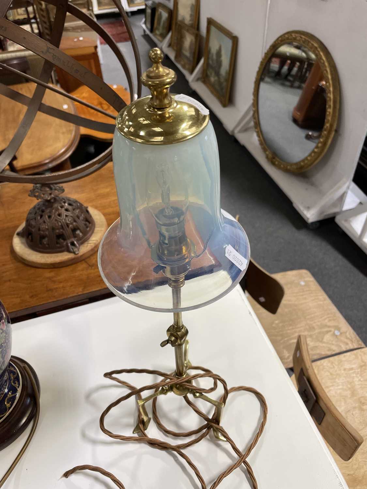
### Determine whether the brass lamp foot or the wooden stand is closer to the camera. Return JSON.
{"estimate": "brass lamp foot"}

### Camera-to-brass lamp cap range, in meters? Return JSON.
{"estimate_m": 0.564}

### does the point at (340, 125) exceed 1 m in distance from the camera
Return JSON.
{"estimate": true}

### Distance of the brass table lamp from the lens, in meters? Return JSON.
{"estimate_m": 0.618}

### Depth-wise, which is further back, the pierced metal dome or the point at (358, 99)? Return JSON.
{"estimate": "point at (358, 99)"}

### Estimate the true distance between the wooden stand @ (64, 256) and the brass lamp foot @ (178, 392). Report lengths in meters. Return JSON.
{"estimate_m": 0.345}

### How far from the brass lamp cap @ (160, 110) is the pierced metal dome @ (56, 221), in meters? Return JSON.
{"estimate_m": 0.464}

